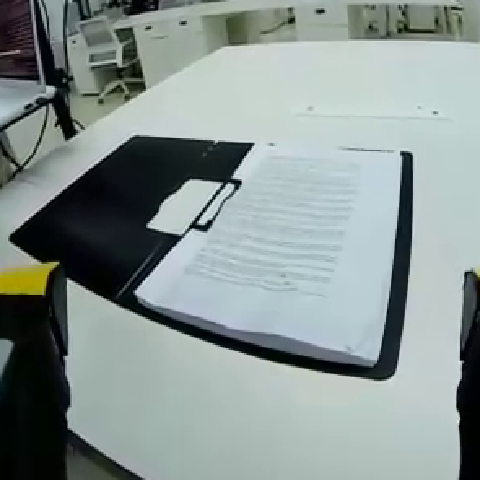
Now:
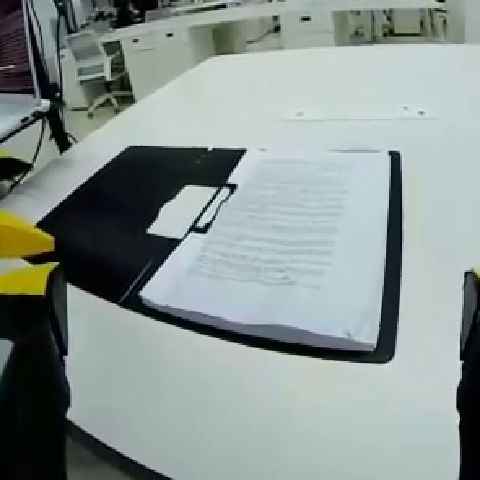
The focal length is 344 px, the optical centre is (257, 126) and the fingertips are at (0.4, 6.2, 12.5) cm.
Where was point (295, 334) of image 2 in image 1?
[294, 345]
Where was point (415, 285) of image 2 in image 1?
[421, 297]
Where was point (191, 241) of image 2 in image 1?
[191, 239]
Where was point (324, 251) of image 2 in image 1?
[329, 256]
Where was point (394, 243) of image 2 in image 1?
[403, 250]
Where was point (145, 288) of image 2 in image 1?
[141, 287]
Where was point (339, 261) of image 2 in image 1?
[344, 267]
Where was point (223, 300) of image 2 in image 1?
[222, 304]
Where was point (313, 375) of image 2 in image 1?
[313, 388]
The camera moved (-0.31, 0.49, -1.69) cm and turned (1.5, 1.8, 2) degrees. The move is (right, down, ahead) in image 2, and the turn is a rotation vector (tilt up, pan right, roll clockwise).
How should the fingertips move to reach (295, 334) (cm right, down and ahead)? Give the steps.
Same point in image 1: (294, 345)
Lens distortion: too large to triangulate
Depth ~ 23.0 cm
Right of the camera ~ 2.9 cm
Down from the camera ~ 16.1 cm
From the fingertips = (right, down, depth) - fingertips = (2.9, 16.1, 23.0) - (0.4, 6.2, 12.5) = (2.5, 9.9, 10.5) cm
Would the fingertips close on that exact spot? no
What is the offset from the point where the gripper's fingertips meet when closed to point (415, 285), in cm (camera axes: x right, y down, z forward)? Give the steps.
Same point in image 1: (421, 297)
Lens distortion: too large to triangulate
Depth ~ 25.7 cm
Right of the camera ~ 13.9 cm
Down from the camera ~ 14.0 cm
From the fingertips = (right, down, depth) - fingertips = (13.9, 14.0, 25.7) - (0.4, 6.2, 12.5) = (13.5, 7.8, 13.2) cm
Would the fingertips close on that exact spot? no
